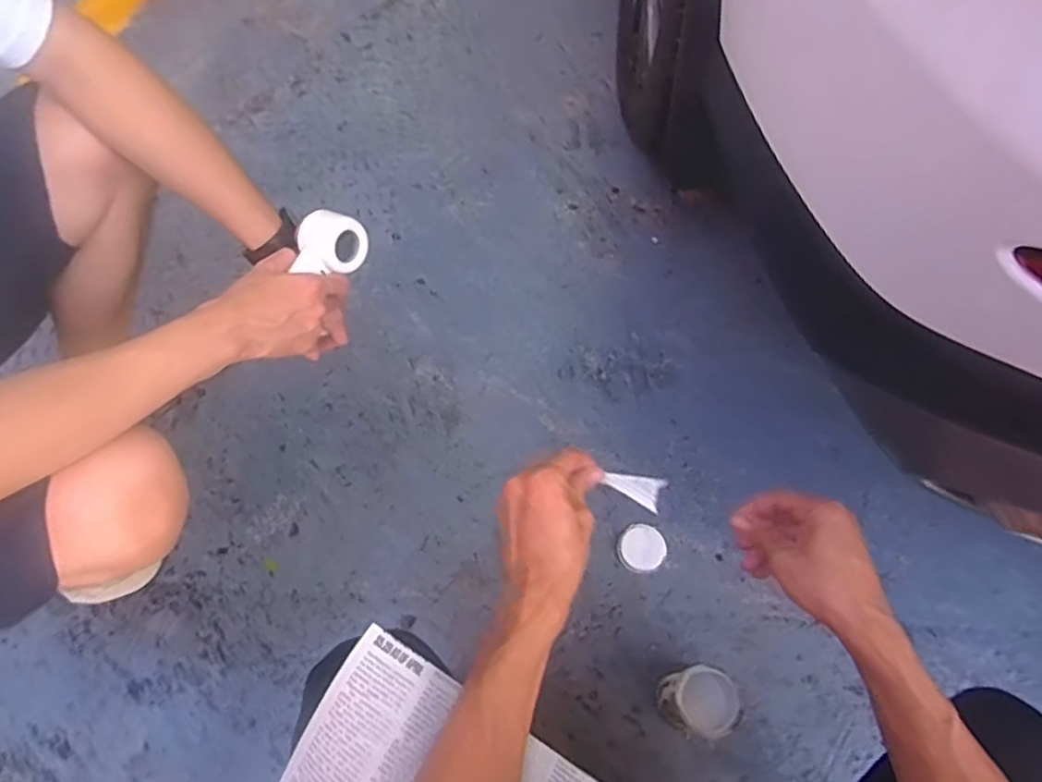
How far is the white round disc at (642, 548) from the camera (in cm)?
88.7
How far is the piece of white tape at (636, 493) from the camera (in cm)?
56.2
